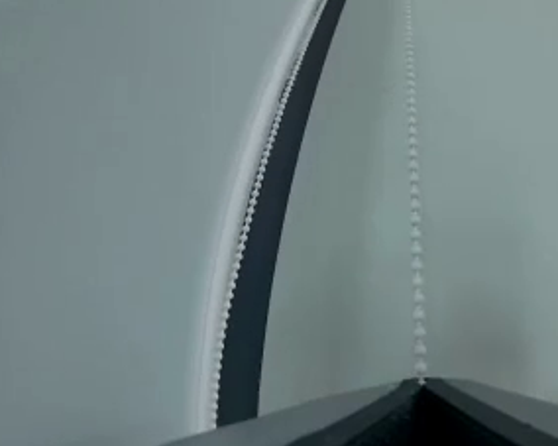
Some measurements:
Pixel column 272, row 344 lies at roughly 19.0 centimetres from the camera.
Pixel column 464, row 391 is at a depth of 7.6 centimetres.
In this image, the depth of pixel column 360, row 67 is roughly 26.4 centimetres.
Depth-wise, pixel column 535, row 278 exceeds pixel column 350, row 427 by 12.4 centimetres.
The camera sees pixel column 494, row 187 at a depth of 22.4 centimetres.
